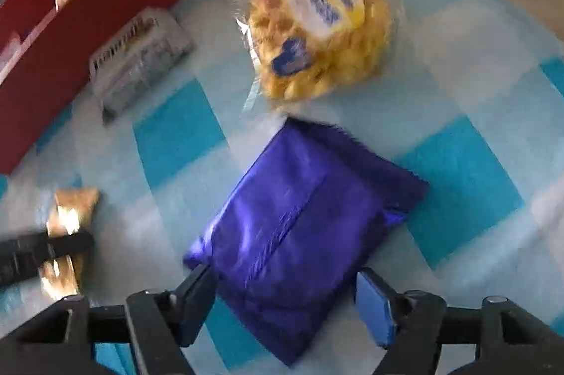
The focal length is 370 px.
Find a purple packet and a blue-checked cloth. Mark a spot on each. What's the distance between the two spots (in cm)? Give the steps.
Purple packet: at (294, 234), depth ≈ 15.4 cm
Blue-checked cloth: at (548, 207), depth ≈ 14.1 cm
Difference across the image ≈ 11.9 cm
Depth difference = 15.4 - 14.1 = 1.3 cm
Straight-line distance = √(difference across the image² + depth difference²) = √(11.9² + 1.3²) = 12.0 cm
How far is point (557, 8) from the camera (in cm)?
41.0
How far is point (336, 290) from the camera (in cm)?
14.5
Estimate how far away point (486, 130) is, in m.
0.160
